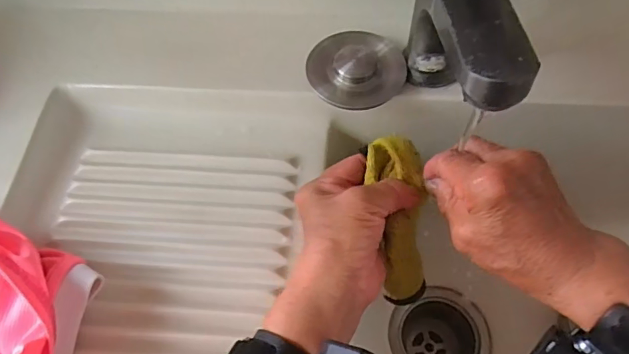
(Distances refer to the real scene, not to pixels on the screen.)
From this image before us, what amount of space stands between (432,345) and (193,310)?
0.343 meters

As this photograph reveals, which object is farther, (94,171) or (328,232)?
(94,171)

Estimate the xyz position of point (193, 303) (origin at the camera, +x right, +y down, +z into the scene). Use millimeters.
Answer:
(-84, 89, 326)

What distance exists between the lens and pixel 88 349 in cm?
30.2

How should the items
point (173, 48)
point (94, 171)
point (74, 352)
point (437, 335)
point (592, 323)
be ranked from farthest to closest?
point (437, 335), point (173, 48), point (94, 171), point (74, 352), point (592, 323)

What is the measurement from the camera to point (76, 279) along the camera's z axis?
0.973 ft

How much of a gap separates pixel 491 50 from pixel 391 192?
0.109 metres

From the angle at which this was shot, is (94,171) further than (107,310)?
Yes

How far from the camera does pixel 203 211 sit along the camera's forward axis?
0.370 meters

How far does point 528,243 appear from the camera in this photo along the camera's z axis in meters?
0.259

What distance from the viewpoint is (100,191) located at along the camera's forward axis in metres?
0.375

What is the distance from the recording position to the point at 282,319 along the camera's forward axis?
0.889 feet

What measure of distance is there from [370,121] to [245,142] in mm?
113

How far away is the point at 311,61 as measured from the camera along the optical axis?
392mm

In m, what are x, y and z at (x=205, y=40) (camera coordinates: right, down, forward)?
(-0.113, -0.140, 0.480)

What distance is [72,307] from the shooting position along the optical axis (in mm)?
296

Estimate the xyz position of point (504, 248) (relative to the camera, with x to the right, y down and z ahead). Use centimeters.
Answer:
(10.8, 4.1, 26.5)

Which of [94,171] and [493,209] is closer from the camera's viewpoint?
[493,209]

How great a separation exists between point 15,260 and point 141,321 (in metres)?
0.086

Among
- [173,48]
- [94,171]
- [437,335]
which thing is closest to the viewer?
[94,171]

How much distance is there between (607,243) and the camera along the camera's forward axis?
26.4cm

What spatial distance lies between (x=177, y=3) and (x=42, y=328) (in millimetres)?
325

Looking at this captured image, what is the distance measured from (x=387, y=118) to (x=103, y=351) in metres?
0.285
